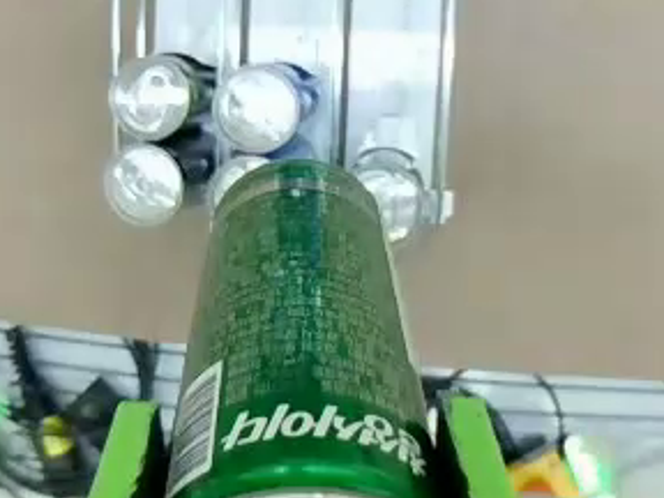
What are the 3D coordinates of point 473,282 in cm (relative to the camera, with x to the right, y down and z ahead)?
(10.8, 2.6, 63.6)

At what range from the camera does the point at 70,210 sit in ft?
2.152

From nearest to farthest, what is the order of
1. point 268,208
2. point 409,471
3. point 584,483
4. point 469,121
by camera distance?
point 409,471, point 268,208, point 469,121, point 584,483

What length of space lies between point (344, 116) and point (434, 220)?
101mm

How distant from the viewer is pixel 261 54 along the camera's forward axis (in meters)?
0.604

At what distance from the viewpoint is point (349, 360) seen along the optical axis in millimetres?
137

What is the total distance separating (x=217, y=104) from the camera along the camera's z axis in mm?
479

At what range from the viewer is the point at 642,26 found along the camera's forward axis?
0.578 metres

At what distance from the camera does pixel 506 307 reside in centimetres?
63.8

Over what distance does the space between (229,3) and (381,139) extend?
0.151 metres

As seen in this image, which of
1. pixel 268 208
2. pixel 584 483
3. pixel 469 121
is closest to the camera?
pixel 268 208

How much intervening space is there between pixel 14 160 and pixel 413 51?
0.331 meters

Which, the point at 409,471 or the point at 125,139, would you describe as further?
the point at 125,139

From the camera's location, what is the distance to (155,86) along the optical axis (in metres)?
0.499

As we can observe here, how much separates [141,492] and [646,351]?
1.924 feet

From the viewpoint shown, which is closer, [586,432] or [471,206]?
[471,206]

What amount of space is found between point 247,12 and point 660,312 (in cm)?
39.2

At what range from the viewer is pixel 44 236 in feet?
2.177

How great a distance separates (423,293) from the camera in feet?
2.106

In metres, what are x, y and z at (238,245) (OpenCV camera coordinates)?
(-0.020, -0.001, 0.178)

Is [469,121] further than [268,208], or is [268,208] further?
[469,121]

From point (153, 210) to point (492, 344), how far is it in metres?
0.287

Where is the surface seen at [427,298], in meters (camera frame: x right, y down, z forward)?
(0.073, 0.038, 0.642)
